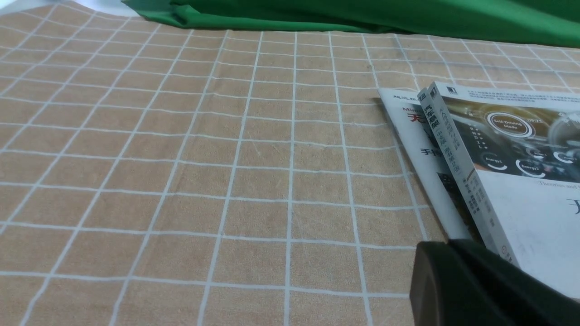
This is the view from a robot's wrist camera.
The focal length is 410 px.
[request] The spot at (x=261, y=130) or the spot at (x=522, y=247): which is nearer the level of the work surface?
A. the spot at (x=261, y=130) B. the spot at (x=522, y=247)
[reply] A
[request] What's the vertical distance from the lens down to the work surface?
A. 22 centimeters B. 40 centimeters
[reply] A
